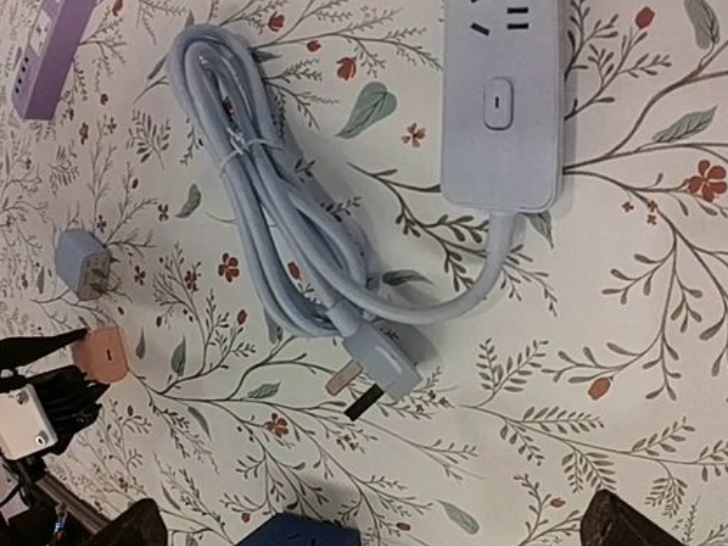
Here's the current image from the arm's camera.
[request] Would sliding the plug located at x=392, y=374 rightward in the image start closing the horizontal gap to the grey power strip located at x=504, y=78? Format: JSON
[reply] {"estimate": "yes"}
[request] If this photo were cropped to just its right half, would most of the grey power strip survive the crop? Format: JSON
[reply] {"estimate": "yes"}
